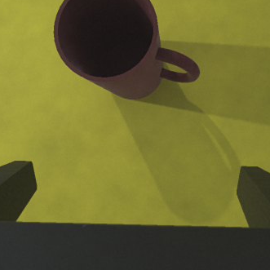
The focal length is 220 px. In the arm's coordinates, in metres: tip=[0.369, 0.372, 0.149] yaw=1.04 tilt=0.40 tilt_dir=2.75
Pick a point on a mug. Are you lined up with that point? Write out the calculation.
Mug: pixel (116, 39)
Going straight down, the gripper lands at: (157, 146)
Offset right in the image ~ -0.048 m
Offset up in the image ~ 0.117 m
Image right, in the arm's axes = (cos(yaw), sin(yaw)) = (cos(1.04), sin(1.04)) = (0.506, 0.862)
Image up, in the arm's axes = (-sin(yaw), cos(yaw)) = (-0.862, 0.506)
Move = offset right * image right + offset up * image up = -0.048 * (0.506, 0.862) + 0.117 * (-0.862, 0.506) = (-0.125, 0.018) m
Target = tip + move = (0.369, 0.372) + (-0.125, 0.018) = (0.244, 0.390) m
Length of the move = sqrt((-0.125)**2 + 0.018**2) = 0.126 m
Lined up (within 0.02 m)? 0.126 >= 0.02, so no
